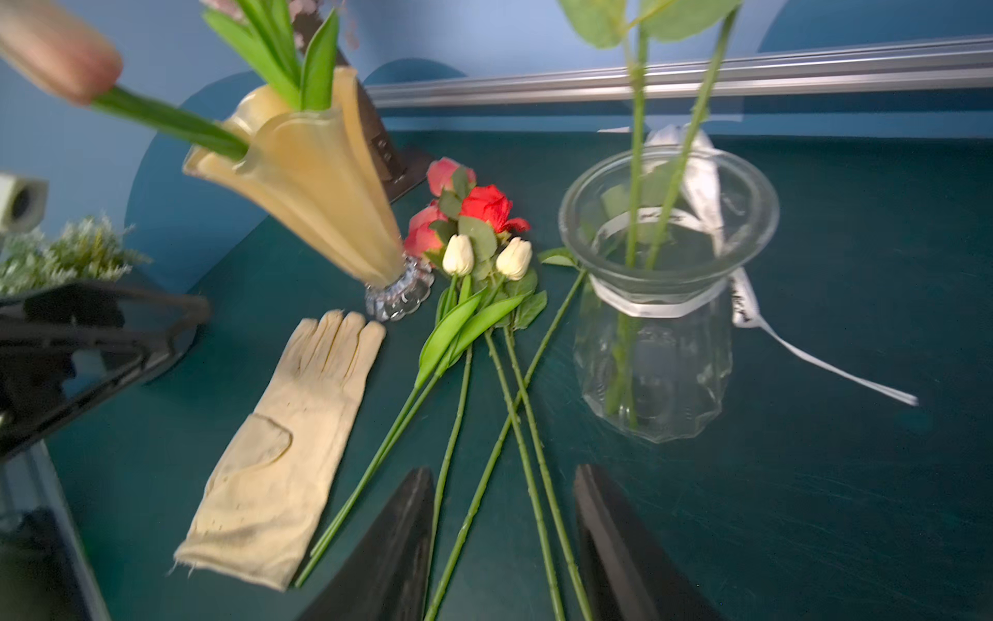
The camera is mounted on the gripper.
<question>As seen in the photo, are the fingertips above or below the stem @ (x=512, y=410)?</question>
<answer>below</answer>
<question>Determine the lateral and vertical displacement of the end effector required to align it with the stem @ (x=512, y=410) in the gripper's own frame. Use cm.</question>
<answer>1.3 cm to the right, 14.0 cm down</answer>
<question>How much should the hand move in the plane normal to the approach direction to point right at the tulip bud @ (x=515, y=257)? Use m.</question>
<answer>0.019 m to the right, 0.051 m down</answer>
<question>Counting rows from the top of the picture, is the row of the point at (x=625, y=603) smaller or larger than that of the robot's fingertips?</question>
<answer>larger</answer>
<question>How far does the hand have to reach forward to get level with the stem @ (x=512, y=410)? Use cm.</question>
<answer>17.7 cm</answer>
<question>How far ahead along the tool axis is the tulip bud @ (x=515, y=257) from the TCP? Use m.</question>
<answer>0.307 m</answer>
